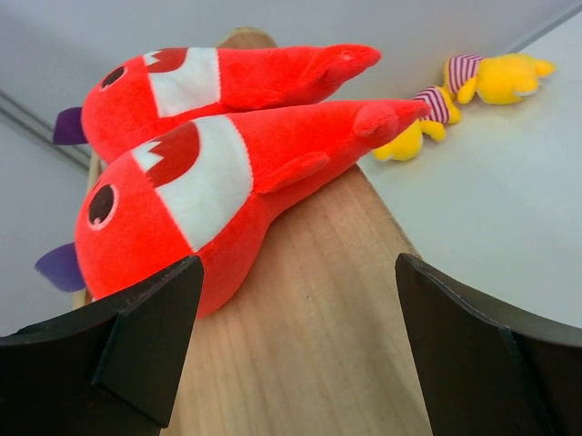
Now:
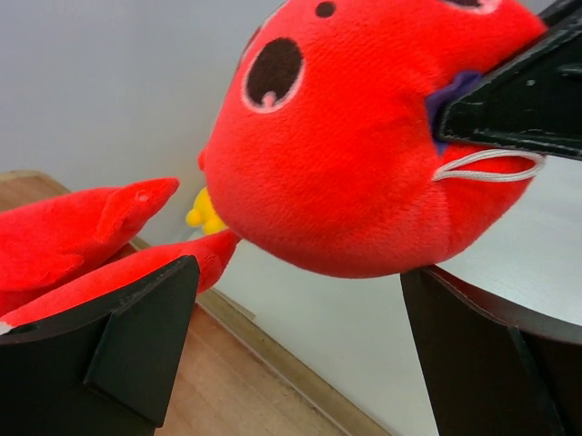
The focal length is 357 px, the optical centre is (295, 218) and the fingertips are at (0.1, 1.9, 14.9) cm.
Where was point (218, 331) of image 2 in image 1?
[369, 194]
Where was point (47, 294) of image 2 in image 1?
[254, 112]
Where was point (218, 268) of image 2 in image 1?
[394, 127]
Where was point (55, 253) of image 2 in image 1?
[265, 87]
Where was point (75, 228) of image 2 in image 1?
[284, 72]
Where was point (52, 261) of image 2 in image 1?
[262, 91]
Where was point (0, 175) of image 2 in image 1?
[241, 28]
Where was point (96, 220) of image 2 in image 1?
[302, 68]
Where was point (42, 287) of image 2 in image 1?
[251, 107]
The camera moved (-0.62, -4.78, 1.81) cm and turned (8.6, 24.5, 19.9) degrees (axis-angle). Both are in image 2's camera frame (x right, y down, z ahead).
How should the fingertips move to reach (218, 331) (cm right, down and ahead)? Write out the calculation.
Same point in image 1: (369, 194)
Lens distortion: small
With the camera's turn undone = (369, 194) rotated by (-8.6, -24.5, -19.9) degrees = (213, 250)
Parallax in y = 250 − 331 = -81 px
Pixels from centre = 250 − 218 = 32 px
Depth = (focal length × move down − pixels from centre × move ahead) ÷ parallax = (357 × (-4.78) − 32 × 1.81) ÷ (-81) = (-1706.46 − 57.92) ÷ (-81) = -1764.38 ÷ (-81) = 21.8 cm
Right of the camera = (x − centre x) × depth ÷ focal length = (218 − 295) × 21.8 ÷ 357 = -4.7 cm
Down from the camera = (y − centre y) × depth ÷ focal length = (331 − 218) × 21.8 ÷ 357 = 6.9 cm
Offset = (right, down, depth) − fingertips = (-4.7, 6.9, 21.8) − (0.1, 1.9, 14.9) = (-4.8, 5.0, 6.9) cm
Would closing now pinch that exact spot? no
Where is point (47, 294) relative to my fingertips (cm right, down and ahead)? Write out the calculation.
Same point in image 1: (254, 112)
Lens distortion: small
With the camera's turn undone = (254, 112) rotated by (-8.6, -24.5, -19.9) degrees = (56, 207)
Parallax in y = 207 − 294 = -87 px
Pixels from centre = 207 − 218 = -11 px
Depth = (focal length × move down − pixels from centre × move ahead) ÷ parallax = (357 × (-4.78) − (-11) × 1.81) ÷ (-87) = (-1706.46 − (-19.91)) ÷ (-87) = -1686.55 ÷ (-87) = 19.4 cm
Right of the camera ≈ -13.7 cm
Down from the camera ≈ 4.2 cm
Offset = (right, down, depth) − fingertips = (-13.7, 4.2, 19.4) − (0.1, 1.9, 14.9) = (-13.8, 2.3, 4.5) cm
Would closing now pinch that exact spot? no
